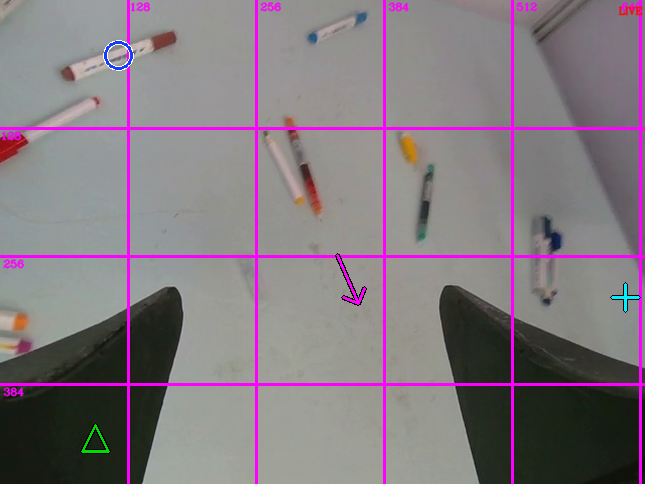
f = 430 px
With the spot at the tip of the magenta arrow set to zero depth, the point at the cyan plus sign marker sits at 23.1 cm.
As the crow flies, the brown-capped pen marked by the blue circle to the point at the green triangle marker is 41.1 cm.
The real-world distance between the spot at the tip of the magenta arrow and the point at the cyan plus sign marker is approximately 49.3 cm.
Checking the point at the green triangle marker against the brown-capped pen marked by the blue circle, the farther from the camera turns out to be the brown-capped pen marked by the blue circle.
